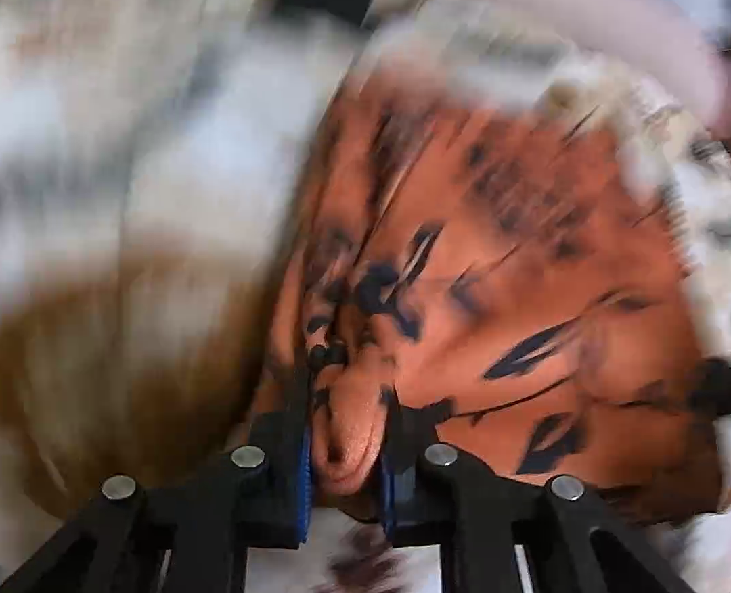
- The spot at 339,406 — depth, in millimetres?
= 93
- How far from the camera would you say the spot at 216,243 is, in millimetres?
= 160
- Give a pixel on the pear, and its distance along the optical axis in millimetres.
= Can't see any pear
- The spot at 489,274 to the orange garment at 507,266, how far, in millimetres?
= 11
